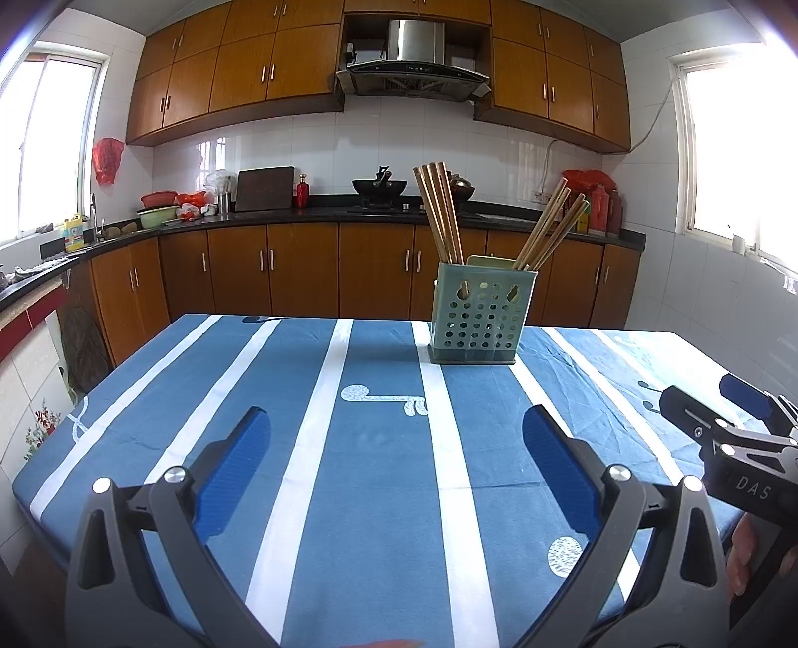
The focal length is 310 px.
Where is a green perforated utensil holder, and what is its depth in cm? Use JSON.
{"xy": [480, 304], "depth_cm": 39.9}
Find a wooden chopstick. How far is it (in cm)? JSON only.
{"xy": [419, 176], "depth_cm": 29.7}
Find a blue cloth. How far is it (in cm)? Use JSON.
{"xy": [372, 576], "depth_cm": 15.5}
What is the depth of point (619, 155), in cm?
159.7
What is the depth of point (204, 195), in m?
1.766
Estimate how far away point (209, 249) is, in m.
1.448
